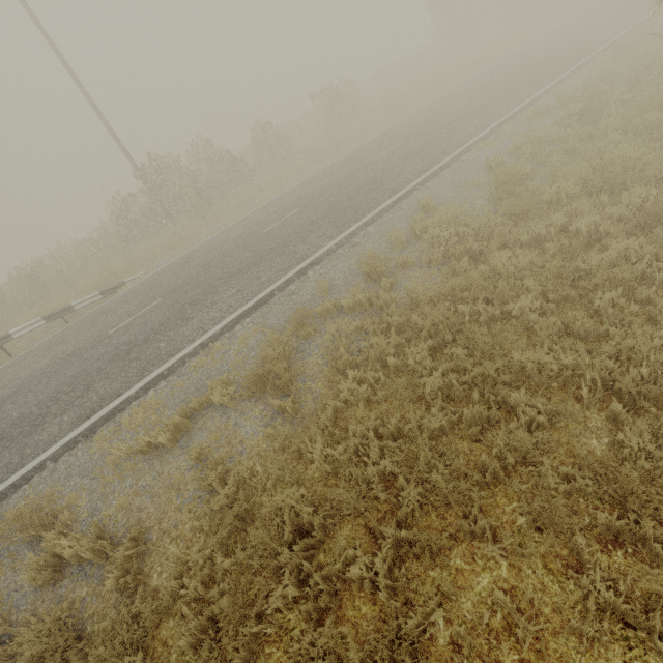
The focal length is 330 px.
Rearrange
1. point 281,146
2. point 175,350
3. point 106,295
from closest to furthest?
point 175,350 < point 106,295 < point 281,146

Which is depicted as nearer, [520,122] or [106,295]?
[520,122]

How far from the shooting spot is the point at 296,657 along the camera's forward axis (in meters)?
3.13

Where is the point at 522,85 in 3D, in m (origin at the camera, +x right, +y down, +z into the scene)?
(8.42, -10.84, 14.60)

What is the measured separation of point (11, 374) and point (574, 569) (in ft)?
46.1

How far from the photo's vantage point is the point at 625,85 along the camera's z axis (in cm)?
1032

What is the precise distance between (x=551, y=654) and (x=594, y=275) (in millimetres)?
4721

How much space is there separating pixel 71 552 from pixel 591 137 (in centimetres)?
1421

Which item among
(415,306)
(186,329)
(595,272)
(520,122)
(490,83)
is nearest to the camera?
(595,272)

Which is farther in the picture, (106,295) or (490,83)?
(490,83)

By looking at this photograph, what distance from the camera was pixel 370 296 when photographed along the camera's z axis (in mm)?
6633

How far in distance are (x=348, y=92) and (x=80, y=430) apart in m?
29.3

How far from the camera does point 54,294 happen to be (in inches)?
627

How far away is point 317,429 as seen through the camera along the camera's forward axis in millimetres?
4562

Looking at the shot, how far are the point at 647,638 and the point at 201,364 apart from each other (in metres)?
7.28

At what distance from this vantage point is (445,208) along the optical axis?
7.71 meters

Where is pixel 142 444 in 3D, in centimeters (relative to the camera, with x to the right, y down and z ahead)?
(-318, 191, 558)

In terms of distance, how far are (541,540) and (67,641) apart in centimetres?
524

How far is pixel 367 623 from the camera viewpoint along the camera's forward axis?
3244mm

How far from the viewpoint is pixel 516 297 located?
5.33 metres

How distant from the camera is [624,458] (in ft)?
11.5

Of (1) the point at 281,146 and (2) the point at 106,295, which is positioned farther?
(1) the point at 281,146

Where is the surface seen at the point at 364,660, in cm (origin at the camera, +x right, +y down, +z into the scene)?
(29, 291, 293)
